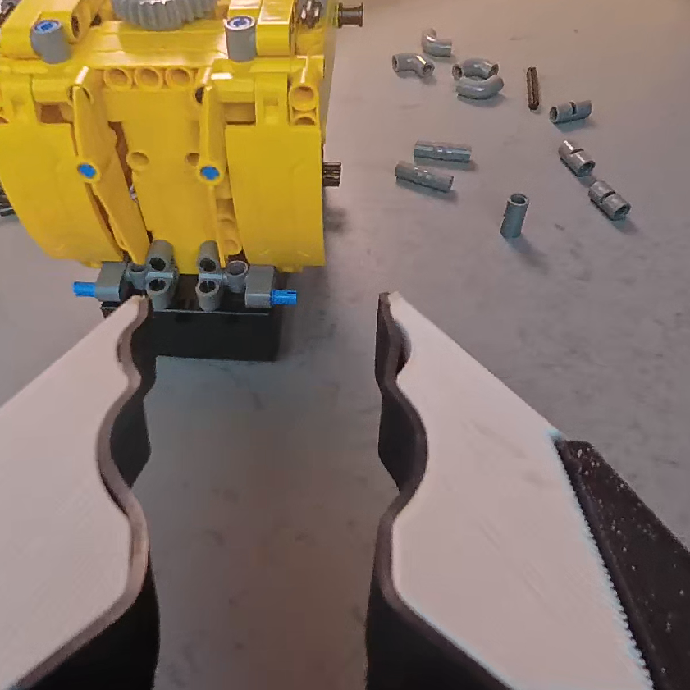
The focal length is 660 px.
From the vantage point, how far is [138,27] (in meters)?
0.174

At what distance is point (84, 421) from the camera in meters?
0.093

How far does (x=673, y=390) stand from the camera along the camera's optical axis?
0.732 ft

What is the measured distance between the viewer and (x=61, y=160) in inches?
6.72

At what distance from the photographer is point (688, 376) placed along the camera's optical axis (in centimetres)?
22.7

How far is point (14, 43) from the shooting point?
0.160 metres

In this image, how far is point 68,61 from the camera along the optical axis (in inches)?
6.46

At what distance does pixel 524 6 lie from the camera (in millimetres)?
387

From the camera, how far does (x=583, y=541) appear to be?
82 millimetres

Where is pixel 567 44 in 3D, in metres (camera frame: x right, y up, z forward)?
(0.109, 0.152, 0.361)
